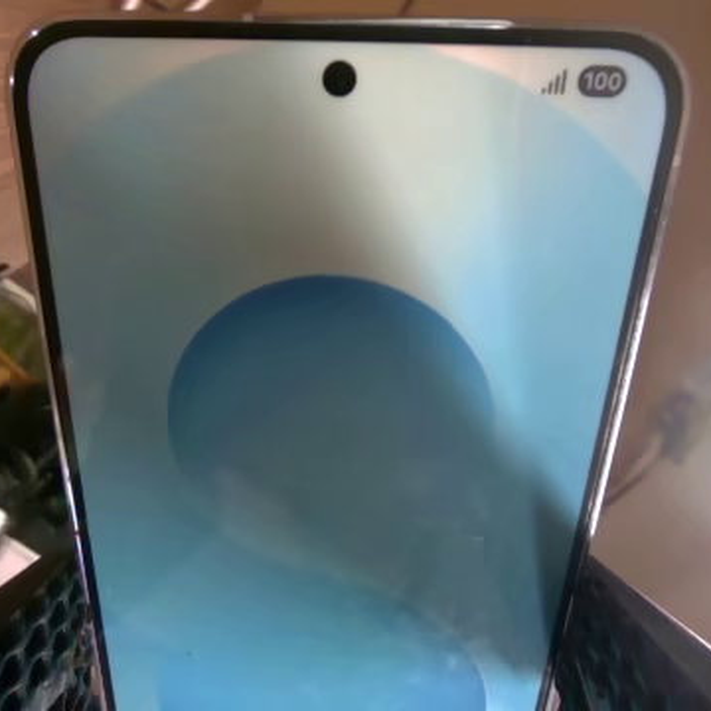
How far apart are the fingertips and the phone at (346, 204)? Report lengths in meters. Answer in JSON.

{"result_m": 0.056}

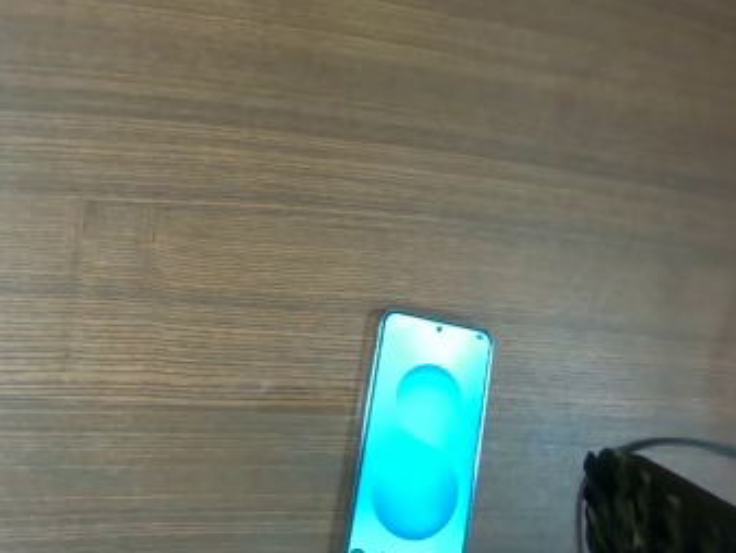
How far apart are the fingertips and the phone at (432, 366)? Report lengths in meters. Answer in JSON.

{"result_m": 0.321}

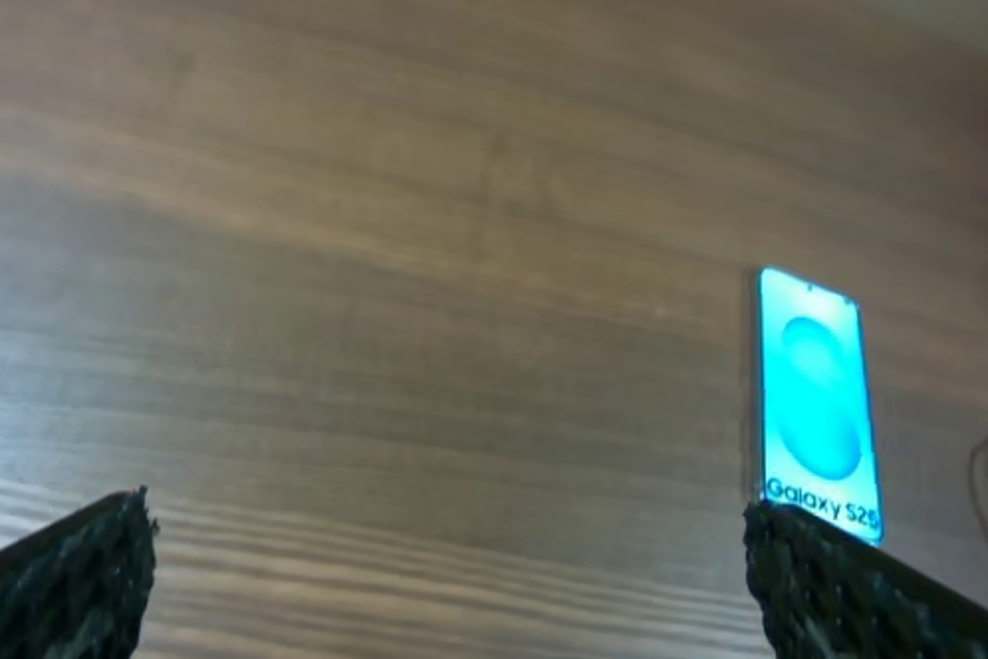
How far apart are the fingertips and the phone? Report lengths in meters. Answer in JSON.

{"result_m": 0.319}

